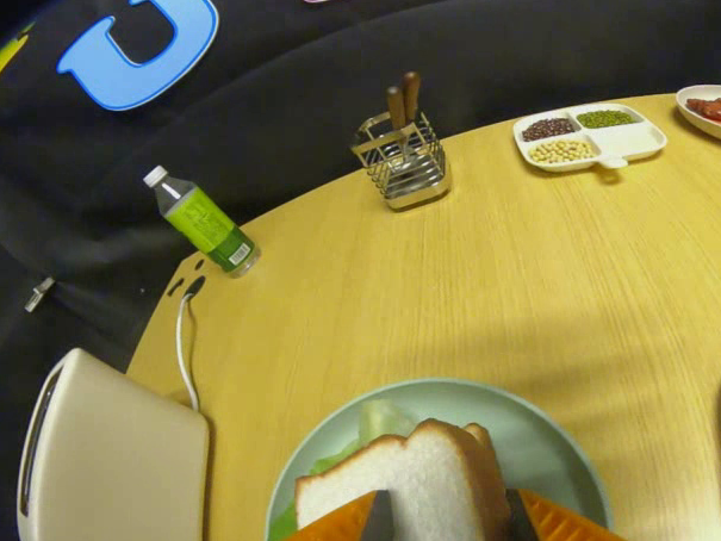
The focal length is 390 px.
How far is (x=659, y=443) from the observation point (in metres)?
0.139

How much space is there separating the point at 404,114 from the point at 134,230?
711mm

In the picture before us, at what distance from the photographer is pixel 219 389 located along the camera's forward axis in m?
0.377

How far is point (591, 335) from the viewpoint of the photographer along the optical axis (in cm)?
21.1

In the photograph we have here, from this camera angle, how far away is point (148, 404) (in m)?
0.273

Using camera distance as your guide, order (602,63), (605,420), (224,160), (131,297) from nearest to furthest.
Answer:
(605,420), (602,63), (224,160), (131,297)

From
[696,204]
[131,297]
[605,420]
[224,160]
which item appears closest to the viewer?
[605,420]

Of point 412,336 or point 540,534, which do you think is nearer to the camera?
point 540,534

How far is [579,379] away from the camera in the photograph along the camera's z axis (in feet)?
0.638

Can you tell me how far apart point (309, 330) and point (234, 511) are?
0.657 feet

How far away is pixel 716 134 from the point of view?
0.266m

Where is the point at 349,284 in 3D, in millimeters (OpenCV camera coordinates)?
(-11, 15, 388)

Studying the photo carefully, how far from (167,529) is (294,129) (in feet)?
2.085

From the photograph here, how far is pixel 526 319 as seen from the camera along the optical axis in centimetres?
24.8

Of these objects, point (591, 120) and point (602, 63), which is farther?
point (602, 63)

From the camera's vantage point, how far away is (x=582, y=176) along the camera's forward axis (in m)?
0.338

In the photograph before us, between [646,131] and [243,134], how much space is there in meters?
0.595

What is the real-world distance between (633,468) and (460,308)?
0.594 ft

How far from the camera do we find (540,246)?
0.967 ft

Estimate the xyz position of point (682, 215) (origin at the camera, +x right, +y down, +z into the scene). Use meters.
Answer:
(0.253, -0.069, 0.239)

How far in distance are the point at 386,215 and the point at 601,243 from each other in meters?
0.253

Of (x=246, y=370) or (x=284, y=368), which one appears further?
(x=246, y=370)

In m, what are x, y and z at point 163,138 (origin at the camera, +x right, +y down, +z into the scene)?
(-0.380, -0.297, 0.631)
